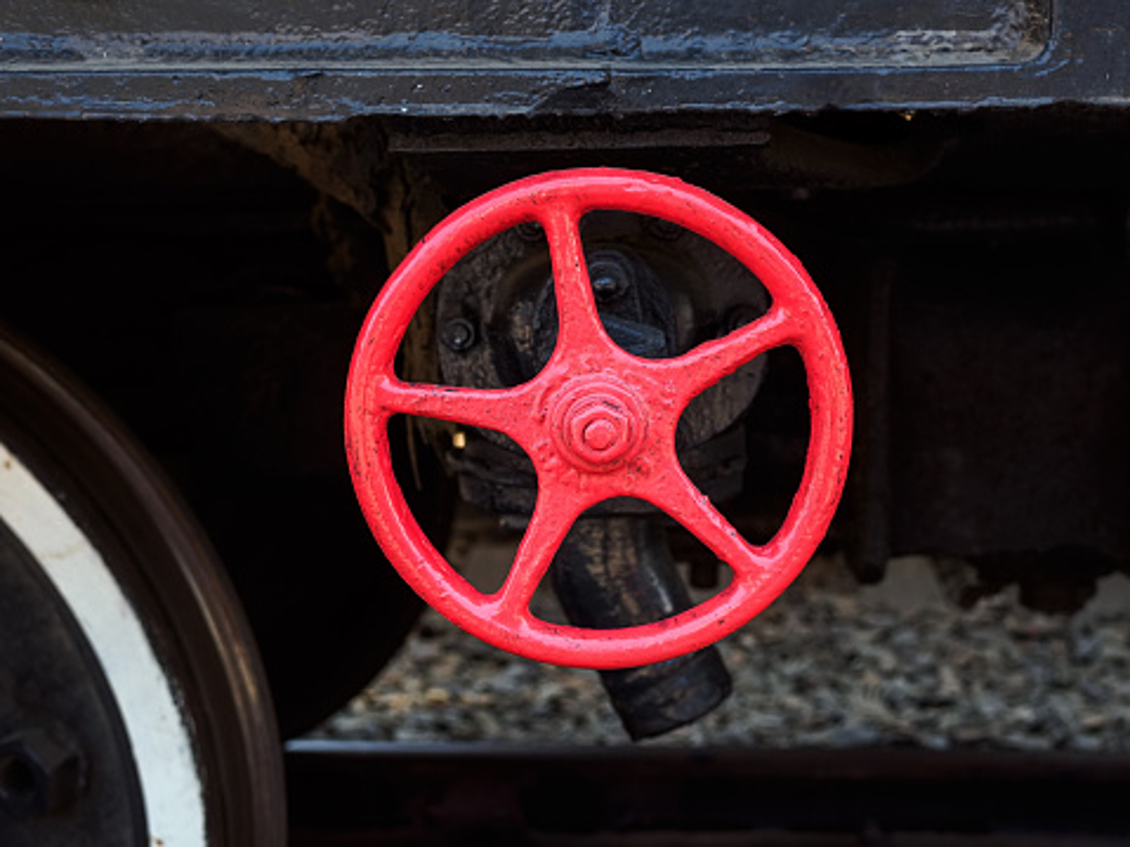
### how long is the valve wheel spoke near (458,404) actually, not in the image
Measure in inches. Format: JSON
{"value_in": 3.1}

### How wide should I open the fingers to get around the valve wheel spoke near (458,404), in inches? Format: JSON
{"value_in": 0.7}

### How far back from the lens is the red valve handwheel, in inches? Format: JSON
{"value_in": 38.2}

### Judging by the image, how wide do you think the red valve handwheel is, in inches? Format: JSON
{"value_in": 9.8}

